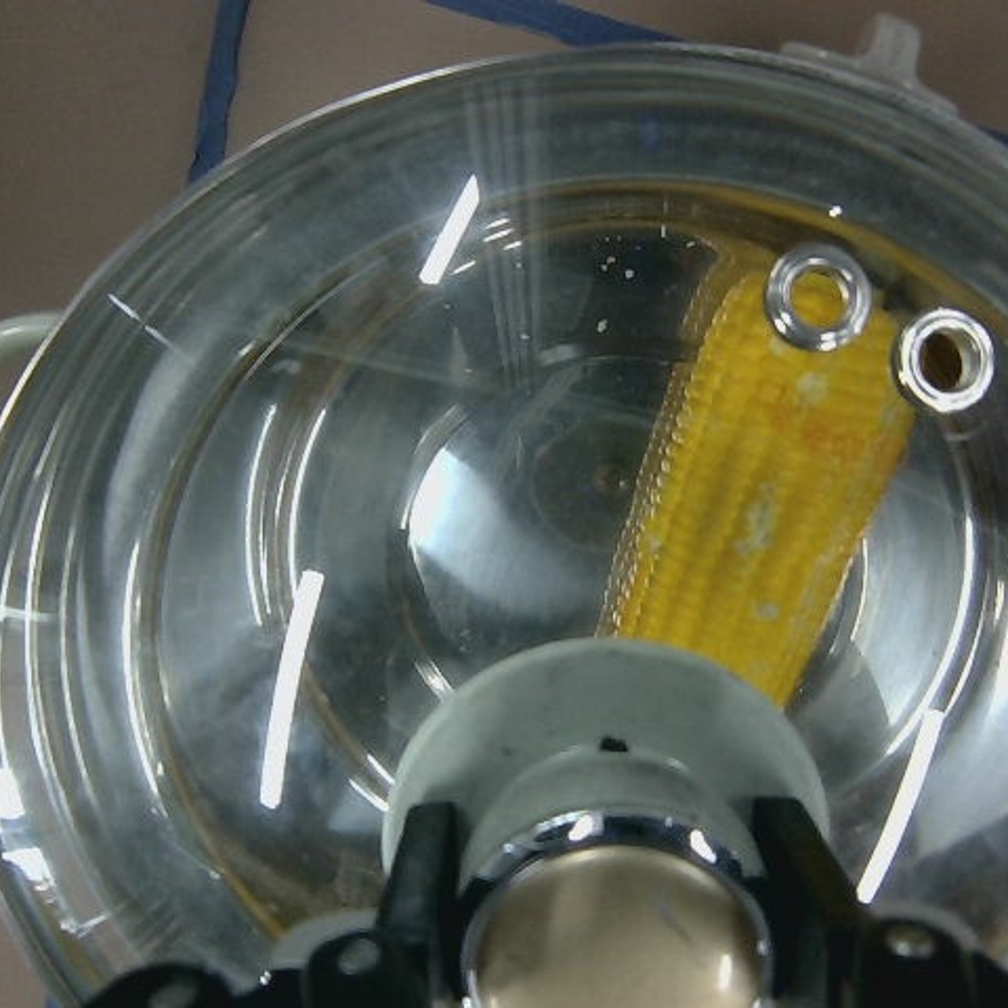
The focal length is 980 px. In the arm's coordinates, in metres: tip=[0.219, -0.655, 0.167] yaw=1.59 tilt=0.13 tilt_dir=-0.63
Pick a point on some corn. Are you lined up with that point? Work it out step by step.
Corn: pixel (775, 446)
Spot straight below the gripper: (608, 615)
Error right in the picture ~ 0.037 m
Error up in the picture ~ 0.055 m
Picture right, in the arm's axes = (cos(yaw), sin(yaw)) = (cos(1.59), sin(1.59)) = (-0.019, 1.000)
Picture up, in the arm's axes = (-sin(yaw), cos(yaw)) = (-1.000, -0.019)
Move = error right * picture right + error up * picture up = 0.037 * (-0.019, 1.000) + 0.055 * (-1.000, -0.019) = (-0.056, 0.036) m
Target = tip + move = (0.219, -0.655) + (-0.056, 0.036) = (0.163, -0.619) m
Length of the move = sqrt((-0.056)**2 + 0.036**2) = 0.067 m
Lined up (within 0.02 m)? 0.067 >= 0.02, so no
